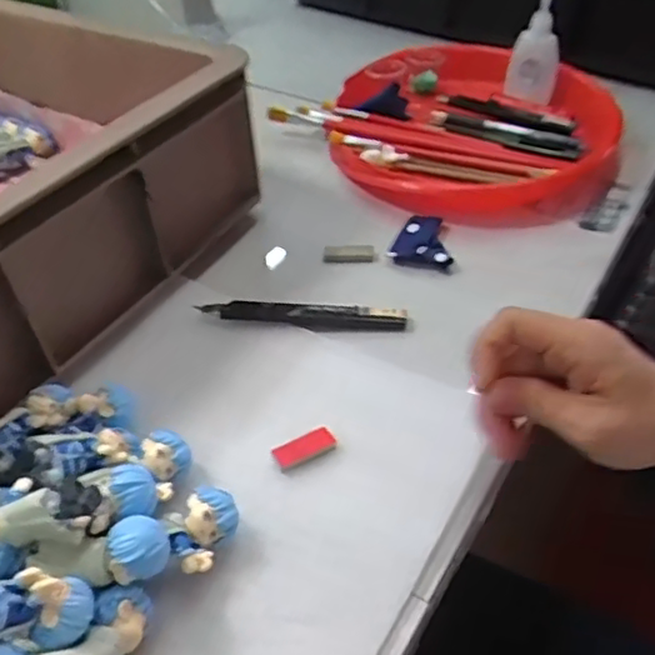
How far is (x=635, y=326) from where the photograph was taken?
29.21 inches

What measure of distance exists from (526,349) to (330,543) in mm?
136

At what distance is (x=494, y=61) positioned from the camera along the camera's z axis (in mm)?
661

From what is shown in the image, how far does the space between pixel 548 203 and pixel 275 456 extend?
30.6 centimetres

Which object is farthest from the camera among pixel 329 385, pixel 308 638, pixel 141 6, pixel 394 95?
pixel 141 6

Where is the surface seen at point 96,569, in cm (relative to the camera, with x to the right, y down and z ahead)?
(-10.0, 10.4, 30.1)

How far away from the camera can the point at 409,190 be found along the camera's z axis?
0.529 metres

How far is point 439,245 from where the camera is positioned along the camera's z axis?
50.6 centimetres

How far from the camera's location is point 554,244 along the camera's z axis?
0.513 meters

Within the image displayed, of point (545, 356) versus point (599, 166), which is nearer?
point (545, 356)

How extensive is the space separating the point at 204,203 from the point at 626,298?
487 mm

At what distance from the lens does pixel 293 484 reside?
14.52 inches

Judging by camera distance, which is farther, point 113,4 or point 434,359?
point 113,4

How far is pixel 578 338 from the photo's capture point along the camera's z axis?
1.032 ft

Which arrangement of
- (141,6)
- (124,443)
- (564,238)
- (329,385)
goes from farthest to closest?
(141,6), (564,238), (329,385), (124,443)

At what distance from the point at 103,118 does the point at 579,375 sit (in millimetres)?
424

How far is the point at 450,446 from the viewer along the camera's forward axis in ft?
1.271

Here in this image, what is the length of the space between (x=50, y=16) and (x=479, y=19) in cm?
51.7

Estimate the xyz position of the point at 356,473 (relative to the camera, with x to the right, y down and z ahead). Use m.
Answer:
(0.016, 0.079, 0.377)

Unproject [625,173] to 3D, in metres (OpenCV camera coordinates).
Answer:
(0.247, -0.128, 0.578)

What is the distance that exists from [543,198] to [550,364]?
253mm

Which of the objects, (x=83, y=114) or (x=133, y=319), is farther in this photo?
(x=83, y=114)

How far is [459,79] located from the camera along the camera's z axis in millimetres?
673
